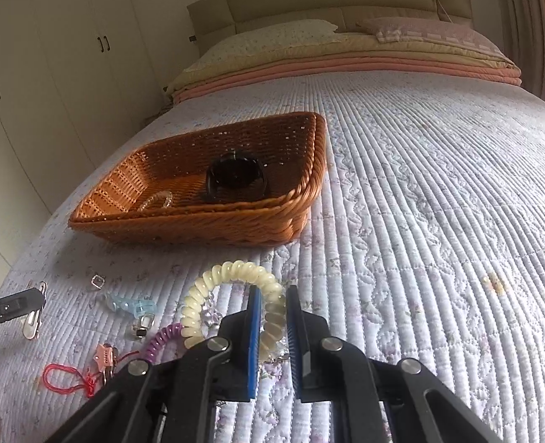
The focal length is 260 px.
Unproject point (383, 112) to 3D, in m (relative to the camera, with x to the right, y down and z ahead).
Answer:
(0.215, -0.213, 0.436)

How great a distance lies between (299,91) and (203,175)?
494 mm

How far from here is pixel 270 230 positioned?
19.4cm

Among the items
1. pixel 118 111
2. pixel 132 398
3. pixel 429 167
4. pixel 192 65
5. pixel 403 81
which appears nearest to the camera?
pixel 132 398

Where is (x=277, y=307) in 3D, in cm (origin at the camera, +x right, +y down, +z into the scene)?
(0.2, 4.0, 11.7)

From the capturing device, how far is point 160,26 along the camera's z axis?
1426mm

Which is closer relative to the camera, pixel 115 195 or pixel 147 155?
pixel 115 195

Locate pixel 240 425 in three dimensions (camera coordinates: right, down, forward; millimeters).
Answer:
(-19, 117, 114)

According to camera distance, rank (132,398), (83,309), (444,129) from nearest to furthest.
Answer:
1. (132,398)
2. (83,309)
3. (444,129)

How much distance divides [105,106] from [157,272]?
1623 mm

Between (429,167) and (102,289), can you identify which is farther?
(429,167)

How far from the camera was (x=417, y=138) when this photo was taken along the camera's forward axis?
13.08 inches

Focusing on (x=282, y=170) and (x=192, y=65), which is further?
(x=192, y=65)

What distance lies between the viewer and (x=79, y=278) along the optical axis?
24.9 cm

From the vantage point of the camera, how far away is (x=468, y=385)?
96 mm

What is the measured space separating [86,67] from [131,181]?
58.38 inches

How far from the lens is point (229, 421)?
0.117 metres

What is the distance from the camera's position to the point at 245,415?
0.390ft

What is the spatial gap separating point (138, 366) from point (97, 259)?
0.272 metres

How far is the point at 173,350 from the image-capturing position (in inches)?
6.38

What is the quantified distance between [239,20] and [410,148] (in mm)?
1557

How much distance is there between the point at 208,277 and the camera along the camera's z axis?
5.09 inches

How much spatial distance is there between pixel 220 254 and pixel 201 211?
65mm
